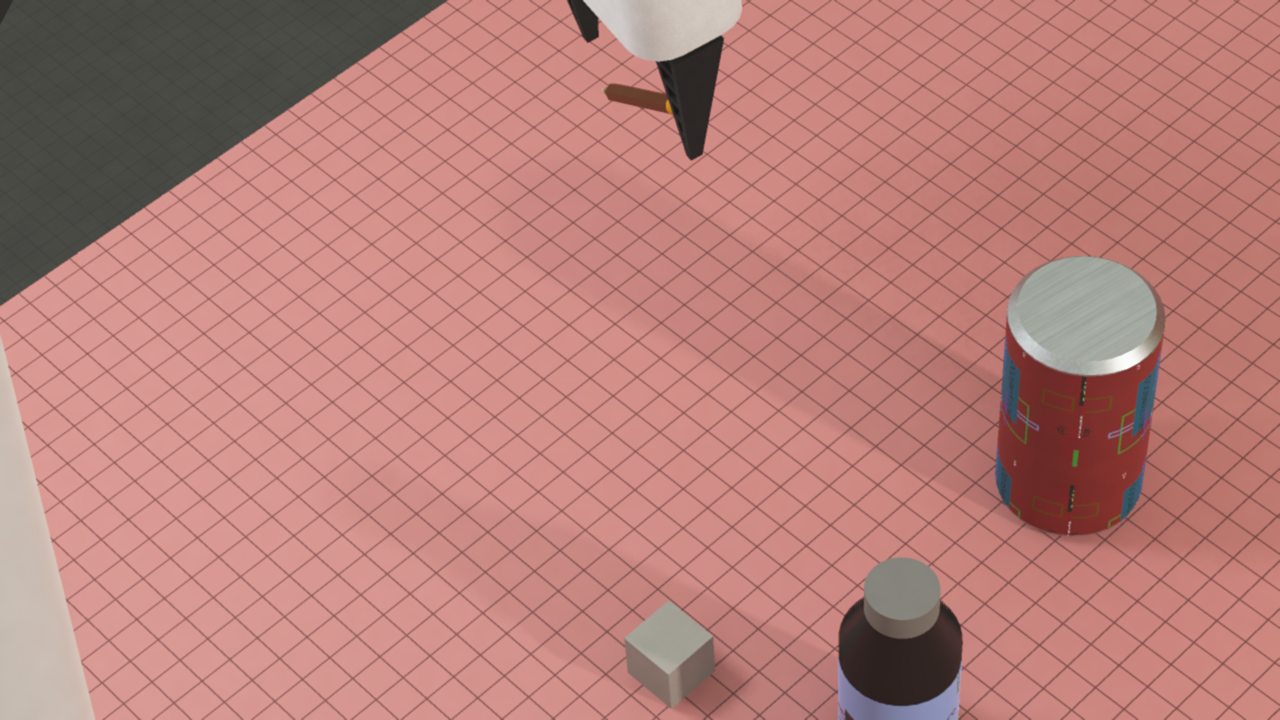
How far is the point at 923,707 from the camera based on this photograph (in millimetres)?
1118

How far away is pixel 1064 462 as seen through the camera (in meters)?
1.201

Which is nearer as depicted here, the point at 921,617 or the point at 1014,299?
the point at 921,617

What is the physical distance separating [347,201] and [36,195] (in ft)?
3.455

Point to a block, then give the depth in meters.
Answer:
(670, 654), 1.186 meters

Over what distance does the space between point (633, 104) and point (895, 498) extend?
21.6 cm

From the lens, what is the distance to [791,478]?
1276 mm

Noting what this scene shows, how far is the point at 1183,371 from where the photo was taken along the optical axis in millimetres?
1303

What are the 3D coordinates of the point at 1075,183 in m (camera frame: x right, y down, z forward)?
(0.216, -0.088, 1.382)

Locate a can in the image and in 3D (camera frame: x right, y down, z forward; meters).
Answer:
[1077, 394], at (0.183, 0.014, 1.165)

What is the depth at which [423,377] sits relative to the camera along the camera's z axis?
1.326 metres

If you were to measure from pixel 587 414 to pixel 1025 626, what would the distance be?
0.231 metres

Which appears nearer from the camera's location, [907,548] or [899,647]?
[899,647]

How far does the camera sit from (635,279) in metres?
1.358

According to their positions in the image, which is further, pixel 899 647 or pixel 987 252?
pixel 987 252

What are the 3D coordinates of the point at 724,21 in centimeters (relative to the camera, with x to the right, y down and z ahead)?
(3.4, -13.4, 110.7)

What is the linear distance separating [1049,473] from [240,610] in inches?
14.31

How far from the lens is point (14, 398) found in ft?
2.694

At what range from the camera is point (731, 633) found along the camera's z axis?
1.223 metres
